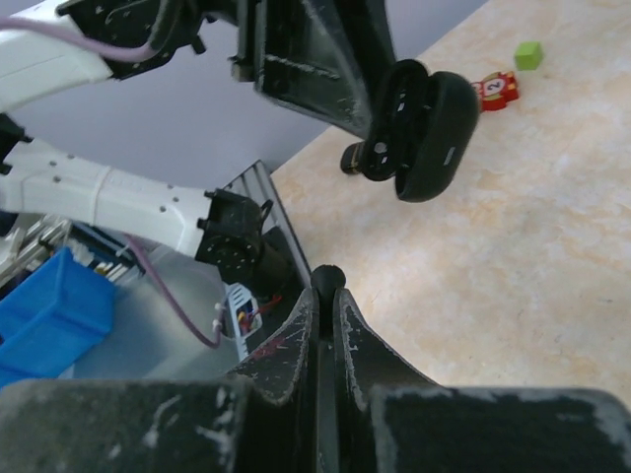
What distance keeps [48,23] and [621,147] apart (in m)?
0.509

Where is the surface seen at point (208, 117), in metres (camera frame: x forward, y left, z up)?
(0.744, 0.182, 0.204)

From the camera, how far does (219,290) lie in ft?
2.158

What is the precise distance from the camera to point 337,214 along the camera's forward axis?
60.6 cm

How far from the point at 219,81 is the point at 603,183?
57.5 cm

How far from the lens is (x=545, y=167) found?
451mm

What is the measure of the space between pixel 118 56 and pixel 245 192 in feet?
1.562

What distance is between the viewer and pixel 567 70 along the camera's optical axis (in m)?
0.509

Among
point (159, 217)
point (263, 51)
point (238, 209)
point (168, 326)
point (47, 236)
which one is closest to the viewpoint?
point (263, 51)

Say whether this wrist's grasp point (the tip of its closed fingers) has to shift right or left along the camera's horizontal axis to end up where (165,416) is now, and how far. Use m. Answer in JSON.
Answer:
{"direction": "left", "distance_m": 0.017}

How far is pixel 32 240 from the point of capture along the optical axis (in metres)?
1.229

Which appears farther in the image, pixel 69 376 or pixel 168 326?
pixel 69 376

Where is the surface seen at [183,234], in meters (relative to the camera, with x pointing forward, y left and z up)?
(0.471, 0.142, 0.003)

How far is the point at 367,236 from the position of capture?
548 mm

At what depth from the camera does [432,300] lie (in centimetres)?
44.0

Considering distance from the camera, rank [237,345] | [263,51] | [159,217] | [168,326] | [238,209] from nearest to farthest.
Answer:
1. [263,51]
2. [159,217]
3. [238,209]
4. [237,345]
5. [168,326]

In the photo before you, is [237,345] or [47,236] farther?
[47,236]

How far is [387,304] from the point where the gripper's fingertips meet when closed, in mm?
336

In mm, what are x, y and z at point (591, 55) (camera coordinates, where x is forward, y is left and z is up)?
(500, -338, 223)

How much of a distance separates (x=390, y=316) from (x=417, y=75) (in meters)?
0.313

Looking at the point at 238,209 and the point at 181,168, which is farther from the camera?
the point at 181,168

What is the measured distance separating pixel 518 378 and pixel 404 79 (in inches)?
11.07

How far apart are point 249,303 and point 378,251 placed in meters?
0.198

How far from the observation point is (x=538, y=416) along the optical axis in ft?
0.103

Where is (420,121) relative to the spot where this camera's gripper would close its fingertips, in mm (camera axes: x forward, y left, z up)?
(47, -44, 75)

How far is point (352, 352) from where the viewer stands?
0.090m

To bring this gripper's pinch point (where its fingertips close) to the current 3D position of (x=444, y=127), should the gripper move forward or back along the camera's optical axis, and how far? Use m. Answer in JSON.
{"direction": "forward", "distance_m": 0.040}
